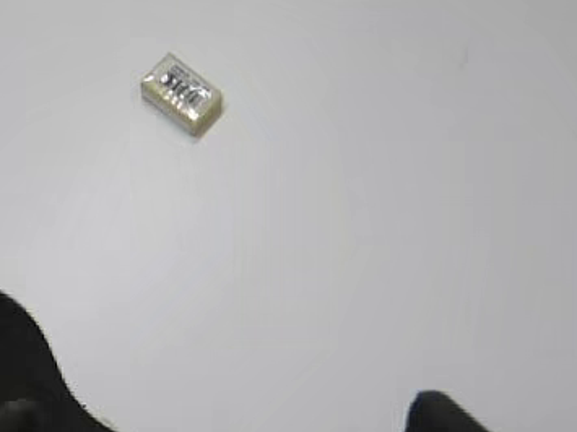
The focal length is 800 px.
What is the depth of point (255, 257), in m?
0.34
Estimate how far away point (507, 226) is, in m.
0.35
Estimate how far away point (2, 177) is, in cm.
34.8
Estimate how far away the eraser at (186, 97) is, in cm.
35.4
